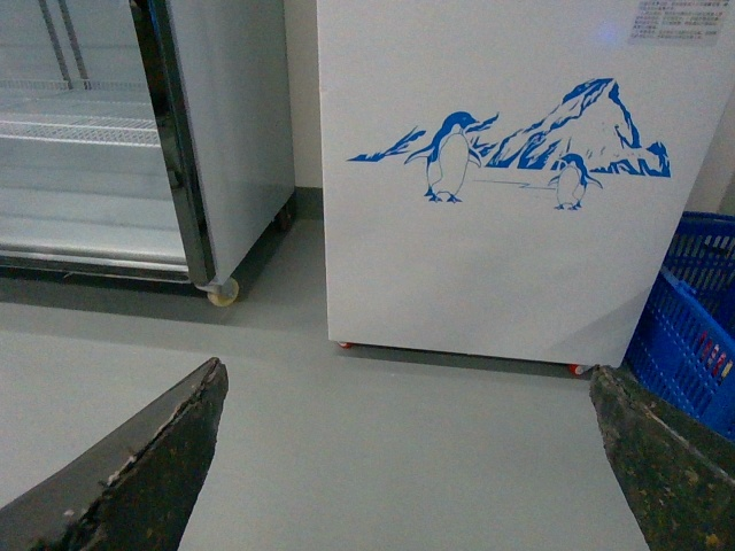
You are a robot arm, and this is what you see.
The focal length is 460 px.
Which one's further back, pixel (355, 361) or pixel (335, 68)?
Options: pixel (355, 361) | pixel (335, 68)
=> pixel (355, 361)
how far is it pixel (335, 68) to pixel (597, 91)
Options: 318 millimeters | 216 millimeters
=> 318 millimeters
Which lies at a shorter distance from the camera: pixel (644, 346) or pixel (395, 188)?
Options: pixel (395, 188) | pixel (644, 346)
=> pixel (395, 188)
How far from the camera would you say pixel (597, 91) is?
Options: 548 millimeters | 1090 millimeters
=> 548 millimeters
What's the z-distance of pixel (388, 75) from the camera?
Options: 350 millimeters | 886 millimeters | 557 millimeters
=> 557 millimeters
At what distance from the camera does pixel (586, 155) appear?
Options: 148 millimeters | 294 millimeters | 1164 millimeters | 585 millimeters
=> 585 millimeters
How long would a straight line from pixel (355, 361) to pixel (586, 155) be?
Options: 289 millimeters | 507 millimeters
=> 507 millimeters
